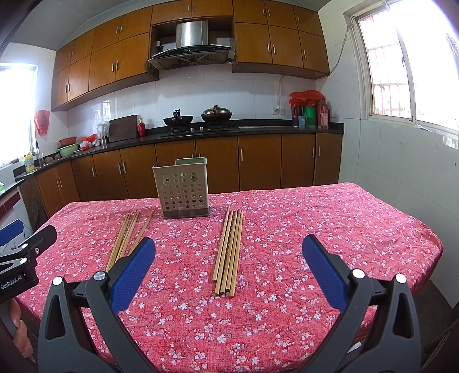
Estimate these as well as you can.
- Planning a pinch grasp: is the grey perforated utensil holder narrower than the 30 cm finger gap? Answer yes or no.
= Yes.
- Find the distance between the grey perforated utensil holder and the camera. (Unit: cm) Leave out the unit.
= 42.6
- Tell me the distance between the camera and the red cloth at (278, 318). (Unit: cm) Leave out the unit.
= 18.8
